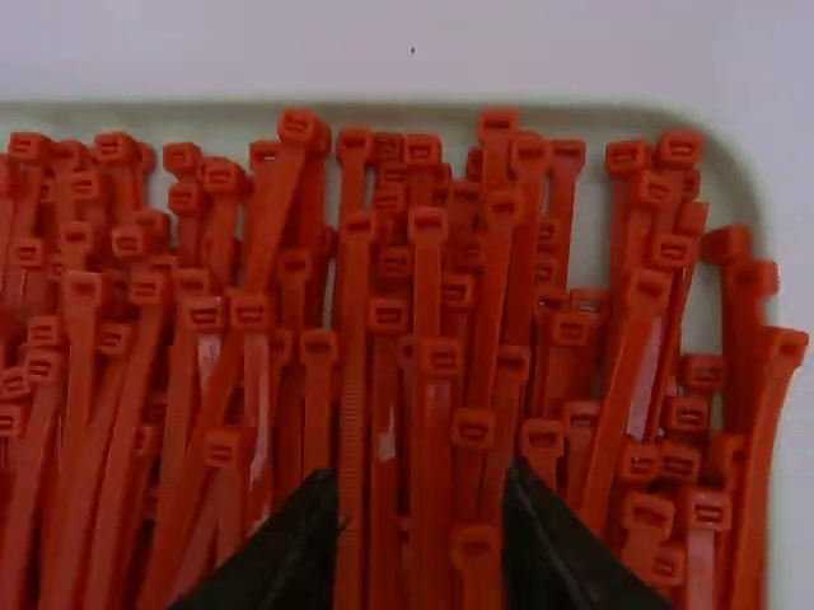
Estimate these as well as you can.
<question>How deep is the tray at [192, 121] relative to the fingertips, in the gripper's pointing direction? (in inches) Number only.</question>
<answer>3.1</answer>
<question>Which side of the fingers is the tray at [192, 121] on, and how far over? (in inches) Number only. Count right as positive.</question>
<answer>-2.5</answer>
